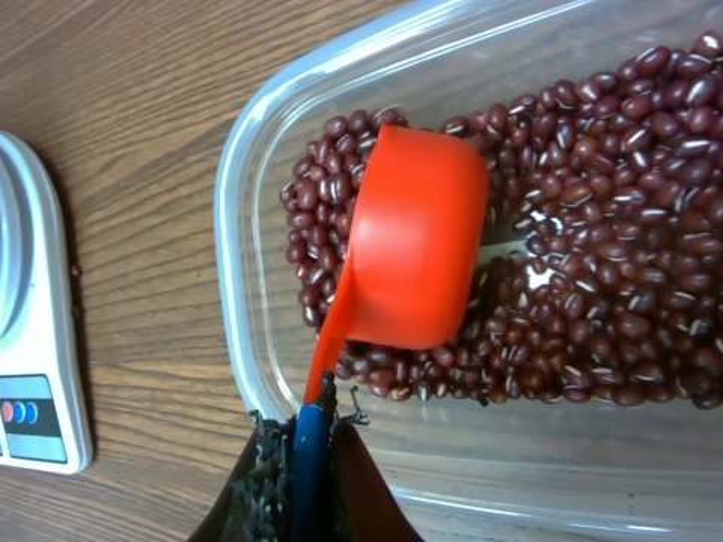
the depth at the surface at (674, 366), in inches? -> 5.1 in
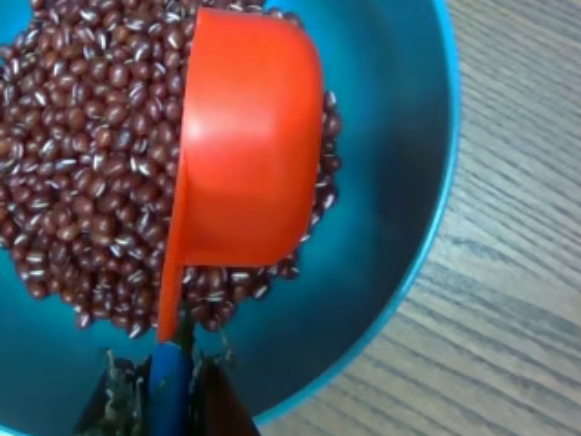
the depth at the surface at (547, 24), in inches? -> 9.5 in
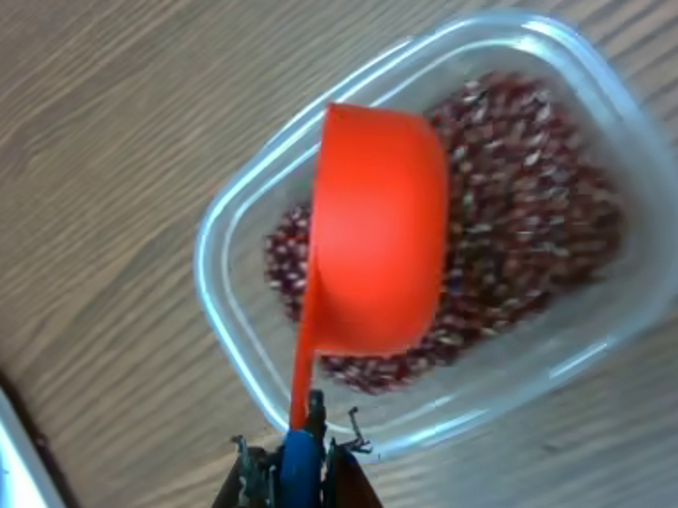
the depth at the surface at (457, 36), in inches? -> 7.4 in
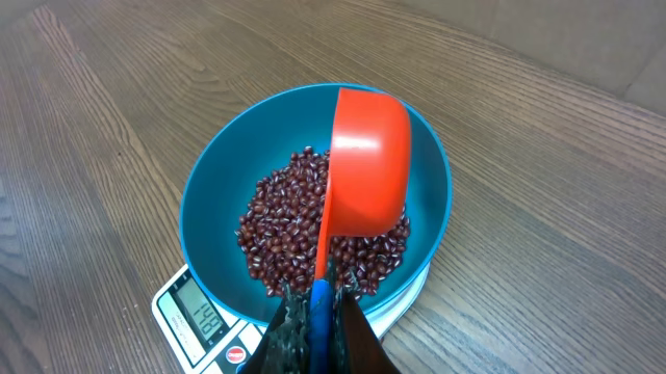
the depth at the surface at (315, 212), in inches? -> 9.5 in
